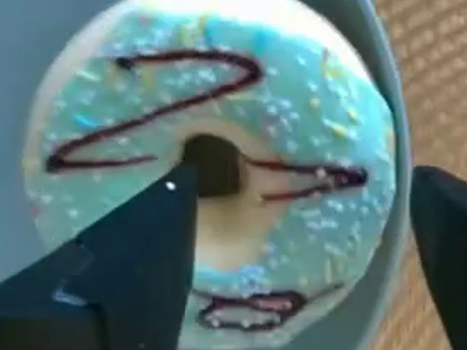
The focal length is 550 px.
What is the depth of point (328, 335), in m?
0.14
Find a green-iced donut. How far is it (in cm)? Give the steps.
Pixel: (216, 167)
Edges: (70, 46), (366, 266)
Span in pixels = √((366 − 70)² + (266 − 46)²) = 369 px
Real span ≈ 8.0 cm
Distance = focal length × real span / span in pixels = 550 × 8.0 / 369 = 11.9 cm
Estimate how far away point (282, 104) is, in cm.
11.4
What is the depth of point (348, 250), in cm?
12.0
